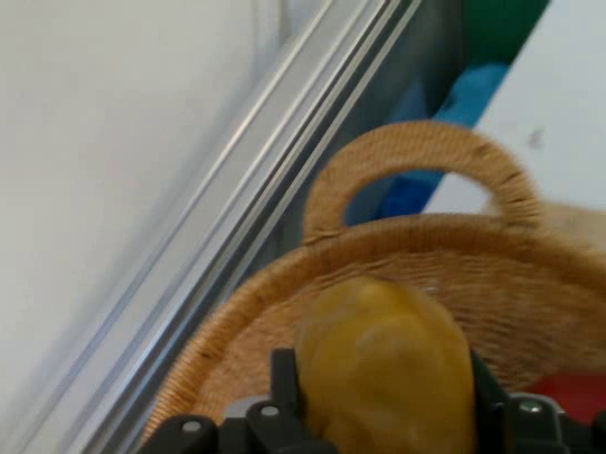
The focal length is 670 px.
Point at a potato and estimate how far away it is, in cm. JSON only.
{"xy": [388, 386], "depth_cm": 14.5}
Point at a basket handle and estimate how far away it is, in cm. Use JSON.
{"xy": [420, 150], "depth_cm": 30.0}
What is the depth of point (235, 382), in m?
0.361
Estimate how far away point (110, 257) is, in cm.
51.7
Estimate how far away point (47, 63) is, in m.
0.417
